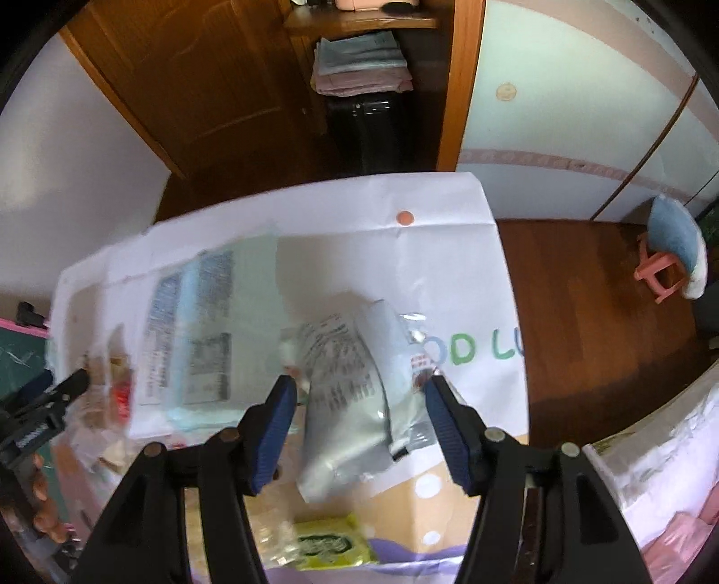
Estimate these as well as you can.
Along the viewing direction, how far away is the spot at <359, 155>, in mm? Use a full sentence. The spot at <359, 155> has a depth from the camera of 846 mm.
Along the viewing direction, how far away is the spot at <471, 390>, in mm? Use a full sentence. The spot at <471, 390> has a depth from the camera of 160 mm.
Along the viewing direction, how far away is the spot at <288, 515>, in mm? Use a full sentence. The spot at <288, 515> has a depth from the camera of 149 mm.
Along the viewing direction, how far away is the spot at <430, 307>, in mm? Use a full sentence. The spot at <430, 307> has a depth from the camera of 178 mm.
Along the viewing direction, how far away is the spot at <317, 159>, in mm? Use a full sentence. The spot at <317, 159> has a depth from the camera of 1065 mm.
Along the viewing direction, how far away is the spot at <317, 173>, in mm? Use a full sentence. The spot at <317, 173> has a depth from the camera of 1045 mm.
